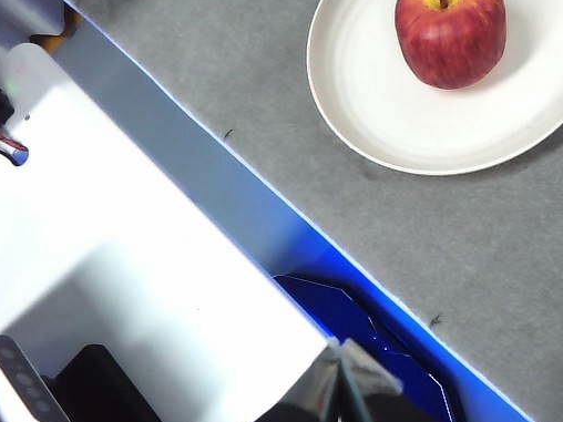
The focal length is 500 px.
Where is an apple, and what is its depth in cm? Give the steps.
Position in the image: (451, 37)
Edge pixels: (399, 42), (504, 42)
Size in the image = 504 - 399 = 105 px
Physical size ~ 6.6 cm
Distance from the camera = focal length * physical size / size in the image = 500 * 6.6 / 105 = 31.4 cm
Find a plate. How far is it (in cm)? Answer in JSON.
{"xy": [399, 105], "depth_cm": 36.9}
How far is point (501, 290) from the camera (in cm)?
32.6
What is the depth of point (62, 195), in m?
0.433
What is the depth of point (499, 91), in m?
0.351
